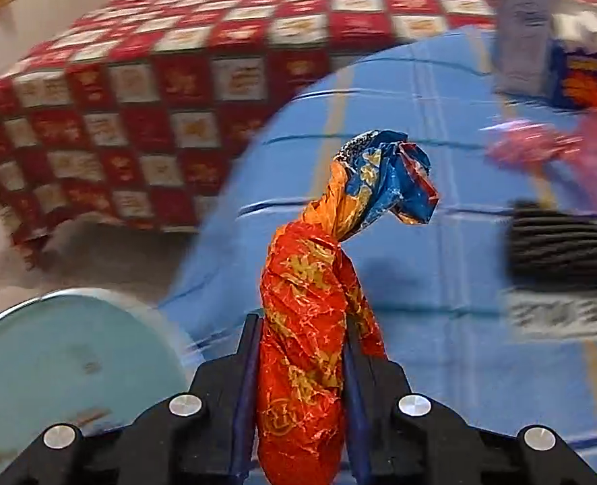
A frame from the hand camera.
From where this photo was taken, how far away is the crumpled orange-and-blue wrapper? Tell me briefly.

In camera coordinates, the crumpled orange-and-blue wrapper has a depth of 4.0 inches.

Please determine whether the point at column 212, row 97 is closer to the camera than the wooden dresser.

This image doesn't seem to have a wooden dresser in it.

